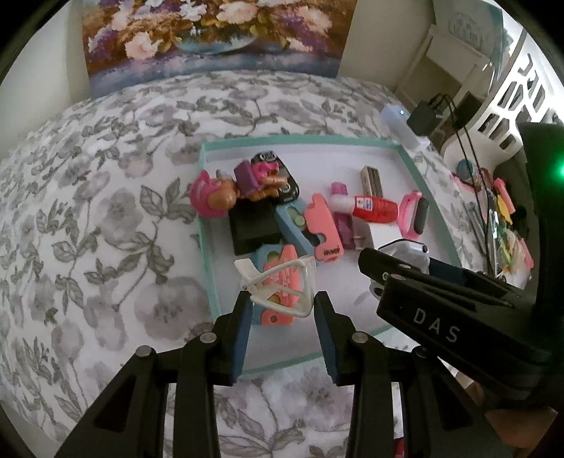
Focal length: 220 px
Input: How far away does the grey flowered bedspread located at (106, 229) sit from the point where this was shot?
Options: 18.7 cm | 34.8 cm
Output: 18.7 cm
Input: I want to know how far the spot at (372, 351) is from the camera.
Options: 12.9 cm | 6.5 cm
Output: 6.5 cm
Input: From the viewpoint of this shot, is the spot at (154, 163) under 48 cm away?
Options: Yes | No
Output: Yes
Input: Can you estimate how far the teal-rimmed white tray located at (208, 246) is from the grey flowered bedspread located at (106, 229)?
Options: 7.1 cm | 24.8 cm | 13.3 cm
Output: 13.3 cm
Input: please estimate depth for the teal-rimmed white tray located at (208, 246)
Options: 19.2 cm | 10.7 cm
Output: 19.2 cm
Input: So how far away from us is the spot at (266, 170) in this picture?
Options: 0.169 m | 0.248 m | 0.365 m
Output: 0.169 m
